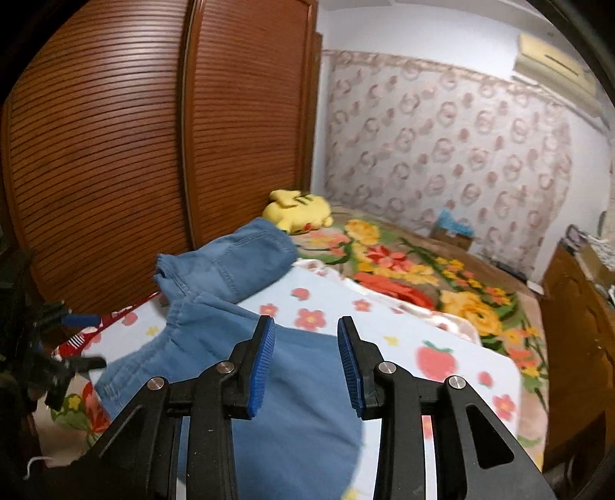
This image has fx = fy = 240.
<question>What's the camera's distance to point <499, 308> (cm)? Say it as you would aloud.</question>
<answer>Ninety centimetres.</answer>
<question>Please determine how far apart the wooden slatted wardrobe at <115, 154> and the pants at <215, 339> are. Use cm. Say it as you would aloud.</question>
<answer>Sixty-two centimetres.</answer>
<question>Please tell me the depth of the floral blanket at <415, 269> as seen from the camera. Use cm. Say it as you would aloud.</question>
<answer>One hundred eight centimetres.</answer>
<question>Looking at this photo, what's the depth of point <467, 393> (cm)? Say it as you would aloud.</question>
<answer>Six centimetres.</answer>
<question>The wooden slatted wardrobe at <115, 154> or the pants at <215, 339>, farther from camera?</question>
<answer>The wooden slatted wardrobe.</answer>
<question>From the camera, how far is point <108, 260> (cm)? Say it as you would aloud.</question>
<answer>Sixty centimetres.</answer>
